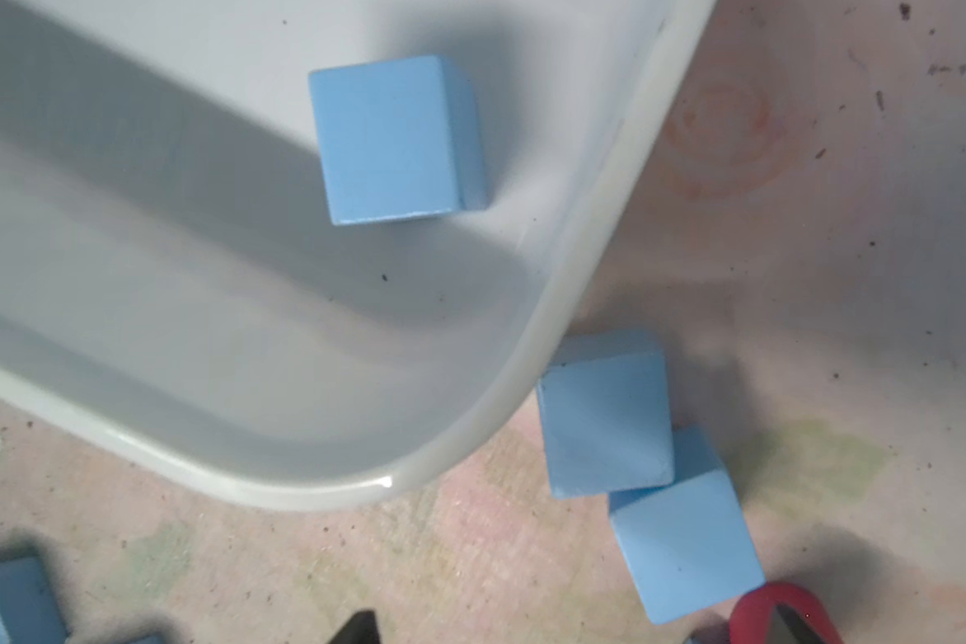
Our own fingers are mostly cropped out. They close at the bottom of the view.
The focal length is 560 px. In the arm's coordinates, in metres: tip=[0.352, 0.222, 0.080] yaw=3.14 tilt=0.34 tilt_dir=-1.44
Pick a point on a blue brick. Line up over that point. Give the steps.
Blue brick: pixel (680, 528)
Going straight down, the gripper lands at: (574, 471)
Offset right in the picture ≈ 0.026 m
Offset up in the picture ≈ 0.000 m
Picture right, in the arm's axes = (cos(yaw), sin(yaw)) = (cos(3.14), sin(3.14)) = (-1.000, 0.002)
Picture up, in the arm's axes = (-sin(yaw), cos(yaw)) = (-0.002, -1.000)
Move = offset right × picture right + offset up × picture up = 0.026 × (-1.000, 0.002) + 0.000 × (-0.002, -1.000) = (-0.026, 0.000) m
Goal = tip + move = (0.352, 0.222) + (-0.026, 0.000) = (0.326, 0.222) m
Length of the move = √((-0.026)² + 0.000²) = 0.026 m
Already lined up (within 0.02 m)? 0.026 ≥ 0.02, so no
